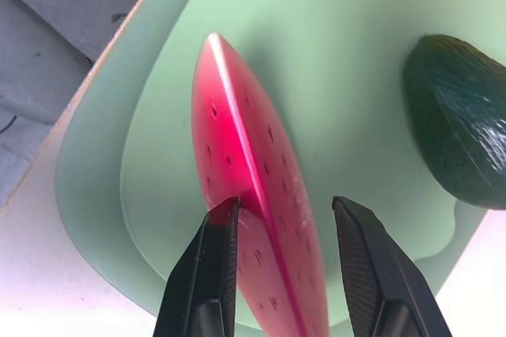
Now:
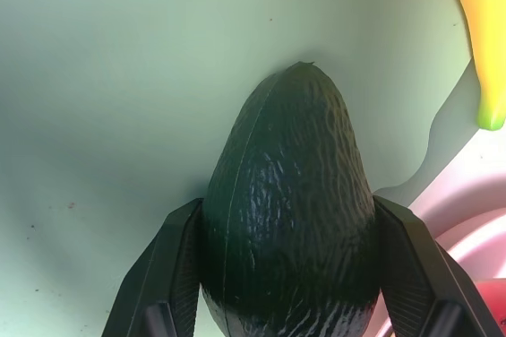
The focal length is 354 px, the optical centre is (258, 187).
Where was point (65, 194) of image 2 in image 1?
[299, 165]
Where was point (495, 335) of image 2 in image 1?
on the gripper
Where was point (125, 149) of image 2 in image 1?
[328, 130]
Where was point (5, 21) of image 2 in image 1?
[255, 72]
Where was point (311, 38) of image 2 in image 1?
[425, 30]
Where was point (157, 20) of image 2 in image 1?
[331, 47]
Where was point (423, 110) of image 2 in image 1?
out of view
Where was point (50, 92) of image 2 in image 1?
[282, 105]
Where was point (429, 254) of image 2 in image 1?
on the gripper
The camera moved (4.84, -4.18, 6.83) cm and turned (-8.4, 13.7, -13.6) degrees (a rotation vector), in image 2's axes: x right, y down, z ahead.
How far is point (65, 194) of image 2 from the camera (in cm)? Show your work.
Match in image 1: (299, 165)
Lens distortion: small
Without the rotation = (299, 165) rotated by (8.4, -13.7, 13.6) degrees = (225, 113)
Shift in x = 225 - 65 = 160 px
Pixels from centre = 225 - 258 = -33 px
Depth = (focal length * move right - pixels from centre * move ahead) / shift = (354 * 4.84 - (-33) * 6.83) / 160 = (1713.36 - (-225.39)) / 160 = 1938.75 / 160 = 12.1 cm
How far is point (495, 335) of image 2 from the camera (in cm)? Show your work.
Match in image 1: it moves with the camera, so can't triangulate
Estimated depth ~ 7.1 cm
